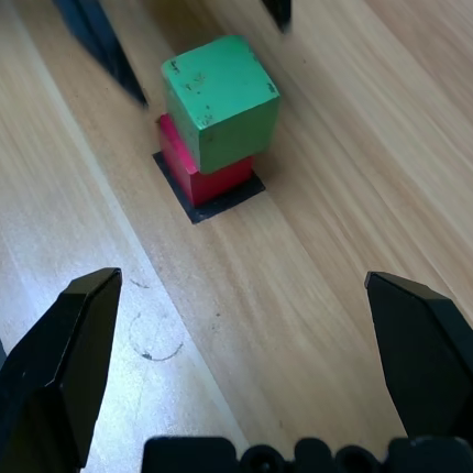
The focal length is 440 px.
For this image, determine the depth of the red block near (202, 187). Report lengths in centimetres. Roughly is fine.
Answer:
Around 24cm
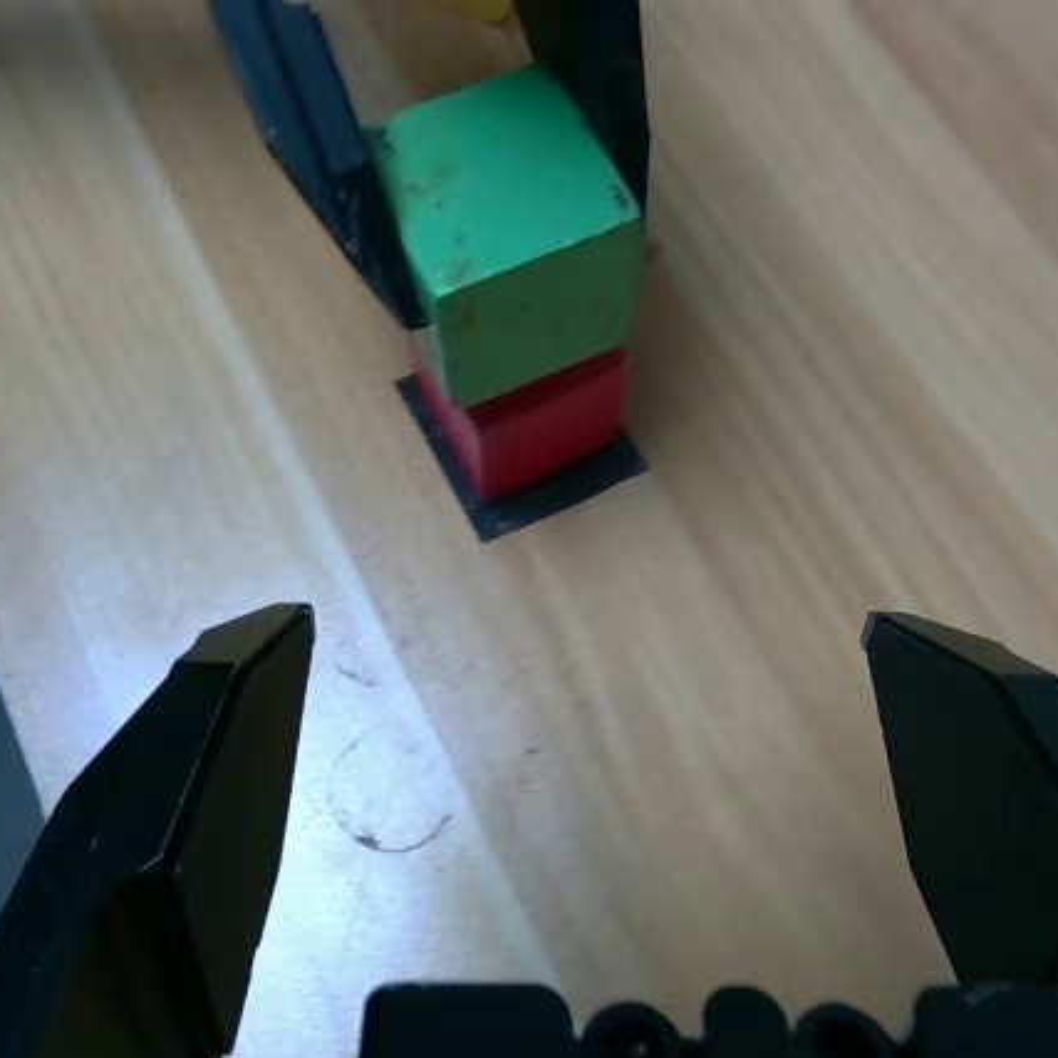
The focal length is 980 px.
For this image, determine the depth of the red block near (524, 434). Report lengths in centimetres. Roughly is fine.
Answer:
Around 23cm
